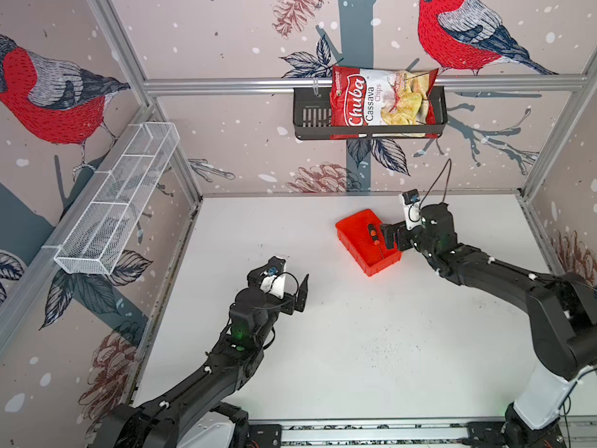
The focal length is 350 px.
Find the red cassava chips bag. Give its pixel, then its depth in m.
(360, 96), 0.891 m
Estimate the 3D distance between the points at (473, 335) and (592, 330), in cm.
42.7
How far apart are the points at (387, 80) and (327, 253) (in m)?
0.53
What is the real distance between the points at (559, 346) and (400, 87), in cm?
65.7
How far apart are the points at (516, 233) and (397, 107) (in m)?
0.59
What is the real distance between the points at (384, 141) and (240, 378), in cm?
81.9
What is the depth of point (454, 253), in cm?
71.6
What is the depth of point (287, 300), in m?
0.76
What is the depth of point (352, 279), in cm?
103.9
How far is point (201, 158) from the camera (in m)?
1.16
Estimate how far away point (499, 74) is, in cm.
95.0
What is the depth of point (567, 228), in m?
1.06
